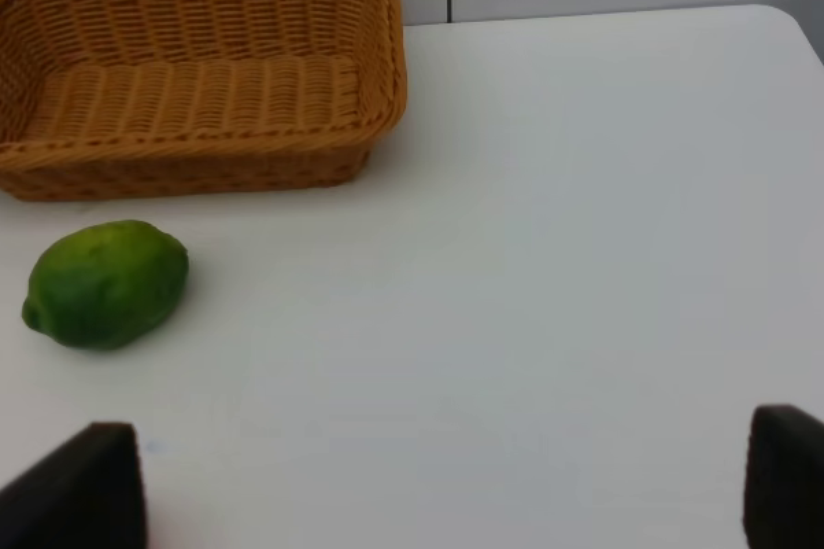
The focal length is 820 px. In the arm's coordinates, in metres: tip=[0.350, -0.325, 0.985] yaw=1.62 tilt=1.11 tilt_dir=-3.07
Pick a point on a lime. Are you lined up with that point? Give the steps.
Lime: pixel (106, 283)
Where the gripper would land, going straight down: below the image
Error right in the image ≈ -0.177 m
Error up in the image ≈ 0.215 m
Image right, in the arm's axes = (cos(yaw), sin(yaw)) = (cos(1.62), sin(1.62)) = (-0.049, 0.999)
Image up, in the arm's axes = (-sin(yaw), cos(yaw)) = (-0.999, -0.049)
Move = error right * image right + error up * image up = -0.177 * (-0.049, 0.999) + 0.215 * (-0.999, -0.049) = (-0.206, -0.187) m
Goal = tip + move = (0.350, -0.325) + (-0.206, -0.187) = (0.144, -0.512) m
Length of the move = sqrt((-0.206)^2 + (-0.187)^2) = 0.278 m
Lined up (within 0.02 m)? 0.278 >= 0.02, so no
